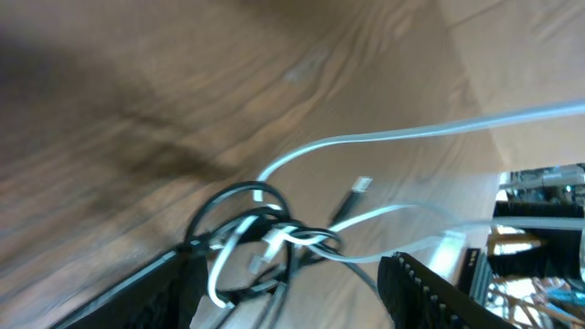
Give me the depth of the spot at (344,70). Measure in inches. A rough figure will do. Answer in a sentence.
The distance between the lens and the spot at (344,70) is 15 in.

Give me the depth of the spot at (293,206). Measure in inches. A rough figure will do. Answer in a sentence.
The distance between the lens and the spot at (293,206) is 11 in.

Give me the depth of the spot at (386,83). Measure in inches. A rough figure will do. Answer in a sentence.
The distance between the lens and the spot at (386,83) is 17 in.

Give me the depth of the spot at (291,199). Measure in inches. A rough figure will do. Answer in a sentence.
The distance between the lens and the spot at (291,199) is 11 in.

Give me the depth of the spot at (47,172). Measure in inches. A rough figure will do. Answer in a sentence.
The distance between the lens and the spot at (47,172) is 7 in.

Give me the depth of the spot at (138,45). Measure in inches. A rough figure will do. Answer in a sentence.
The distance between the lens and the spot at (138,45) is 8 in.

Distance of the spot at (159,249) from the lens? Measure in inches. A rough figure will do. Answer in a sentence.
The distance between the lens and the spot at (159,249) is 8 in.

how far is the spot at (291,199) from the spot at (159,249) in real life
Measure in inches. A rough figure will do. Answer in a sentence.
A string stretched from the spot at (159,249) to the spot at (291,199) would measure 5 in.

